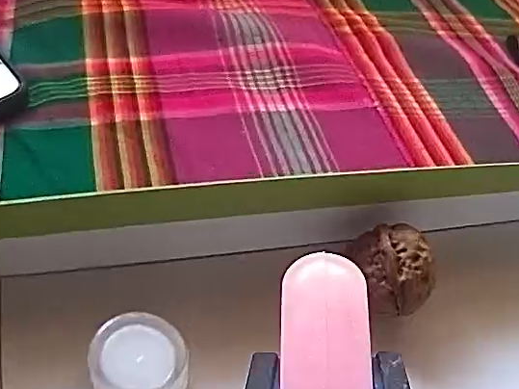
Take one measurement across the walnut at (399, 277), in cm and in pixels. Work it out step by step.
Actual size ≈ 3.0 cm
Endpoints: (378, 225), (414, 312)
Apparent size = √((414 - 378)² + (312 - 225)²) = 94 px
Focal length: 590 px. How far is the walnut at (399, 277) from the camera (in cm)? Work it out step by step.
Distance = focal length · actual size / apparent size = 590 · 3.0 / 94 = 18.8 cm
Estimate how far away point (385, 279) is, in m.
0.180
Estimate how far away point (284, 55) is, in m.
0.271
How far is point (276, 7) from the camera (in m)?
0.306
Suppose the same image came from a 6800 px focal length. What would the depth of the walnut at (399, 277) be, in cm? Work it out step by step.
Distance = focal length · actual size / apparent size = 6800 · 3.0 / 94 = 217.0 cm
